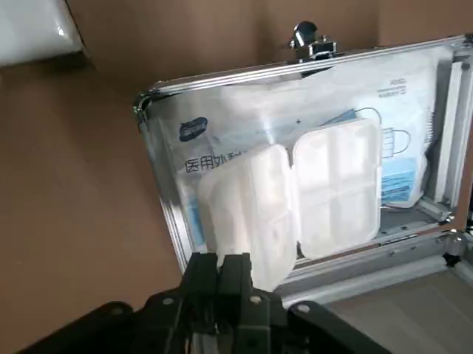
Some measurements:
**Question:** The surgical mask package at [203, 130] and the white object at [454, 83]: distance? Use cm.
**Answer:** Around 20.0 cm.

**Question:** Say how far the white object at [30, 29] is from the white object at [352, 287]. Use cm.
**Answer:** Around 34.4 cm.

